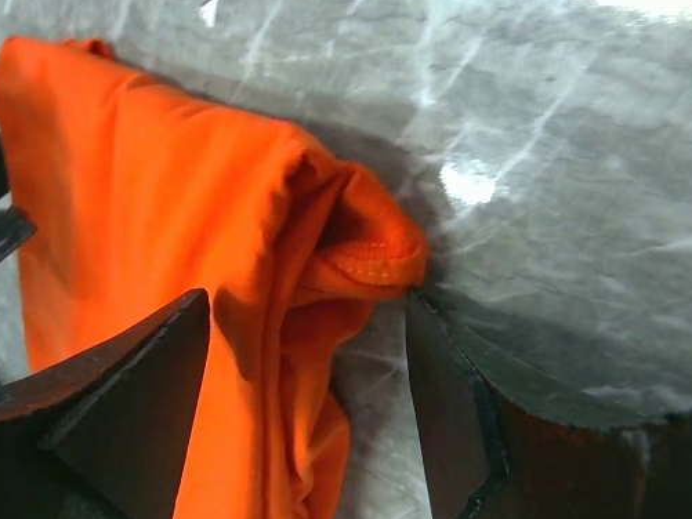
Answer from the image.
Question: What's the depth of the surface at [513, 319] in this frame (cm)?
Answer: 13.5 cm

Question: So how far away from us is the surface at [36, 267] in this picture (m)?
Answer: 0.264 m

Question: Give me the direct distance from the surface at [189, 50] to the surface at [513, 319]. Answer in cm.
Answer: 14.5 cm

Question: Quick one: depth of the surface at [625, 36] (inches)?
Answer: 4.1 in

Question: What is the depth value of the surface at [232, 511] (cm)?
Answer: 16.7 cm

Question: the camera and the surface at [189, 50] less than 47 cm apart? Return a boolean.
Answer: true

